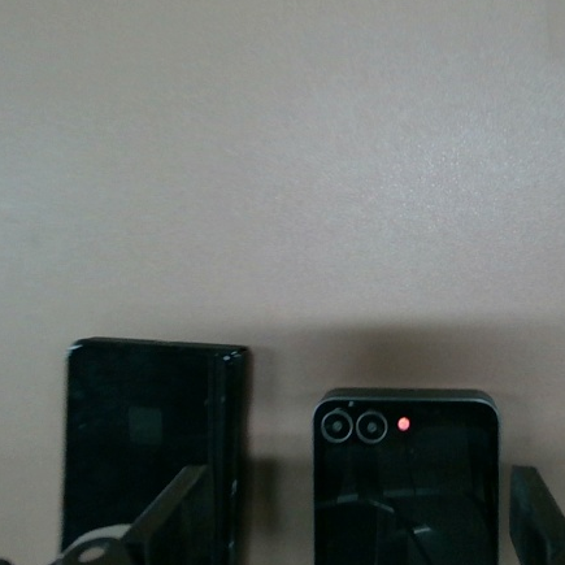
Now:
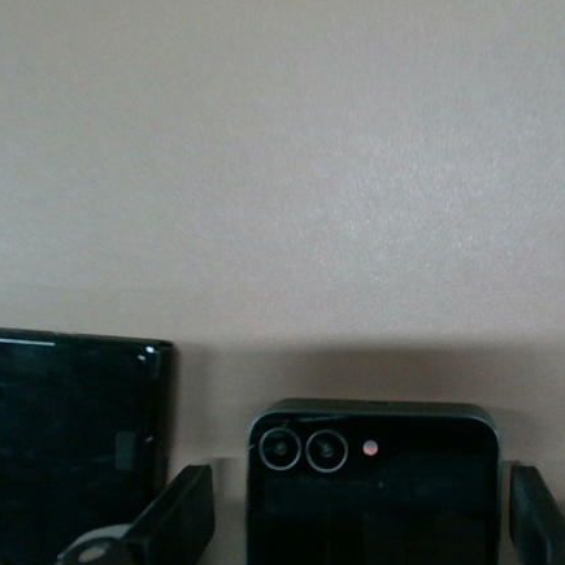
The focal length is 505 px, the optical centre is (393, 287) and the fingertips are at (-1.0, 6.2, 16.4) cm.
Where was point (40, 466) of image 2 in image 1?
[153, 444]
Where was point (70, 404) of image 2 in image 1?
[173, 397]
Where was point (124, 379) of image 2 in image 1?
[213, 377]
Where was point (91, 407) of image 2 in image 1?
[188, 399]
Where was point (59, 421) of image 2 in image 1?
[164, 412]
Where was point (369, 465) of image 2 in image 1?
[403, 437]
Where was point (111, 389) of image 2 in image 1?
[203, 384]
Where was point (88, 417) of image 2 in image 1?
[187, 407]
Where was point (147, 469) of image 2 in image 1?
[226, 449]
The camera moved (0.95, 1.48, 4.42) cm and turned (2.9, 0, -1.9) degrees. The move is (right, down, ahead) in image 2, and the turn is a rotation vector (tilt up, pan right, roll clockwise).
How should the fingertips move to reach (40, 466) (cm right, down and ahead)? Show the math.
In image 1: (153, 444)
Lens distortion: small
With the camera's turn undone = (153, 444) rotated by (-2.9, 0, 1.9) degrees = (143, 464)
Shift in x = 143 − 40 = 103 px
Pixels from centre = 143 − 393 = -250 px
Depth = (focal length × move right − pixels from centre × move ahead) / shift = (505 × 0.95 − (-250) × 4.42) / 103 = (479.75 − (-1105)) / 103 = 1584.75 / 103 = 15.4 cm
Right of the camera = (x − centre x) × depth / focal length = (40 − 393) × 15.4 / 505 = -10.8 cm
Down from the camera = (y − centre y) × depth / focal length = (466 − 287) × 15.4 / 505 = 5.5 cm
Offset = (right, down, depth) − fingertips = (-10.8, 5.5, 15.4) − (-1.0, 6.2, 16.4) = (-9.8, -0.7, -1.0) cm
Between the fingers? no
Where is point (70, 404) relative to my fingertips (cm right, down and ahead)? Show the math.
In image 1: (173, 397)
Lens distortion: small
With the camera's turn undone = (173, 397) rotated by (-2.9, 0, 1.9) degrees = (166, 417)
Shift in x = 166 − 70 = 96 px
Pixels from centre = 166 − 393 = -227 px
Depth = (focal length × move right − pixels from centre × move ahead) / shift = (505 × 0.95 − (-227) × 4.42) / 96 = (479.75 − (-1003.34)) / 96 = 1483.09 / 96 = 15.4 cm
Right of the camera ≈ -10.0 cm
Down from the camera ≈ 3.6 cm
Offset = (right, down, depth) − fingertips = (-10.0, 3.6, 15.4) − (-1.0, 6.2, 16.4) = (-9.0, -2.6, -1.0) cm
Between the fingers? no
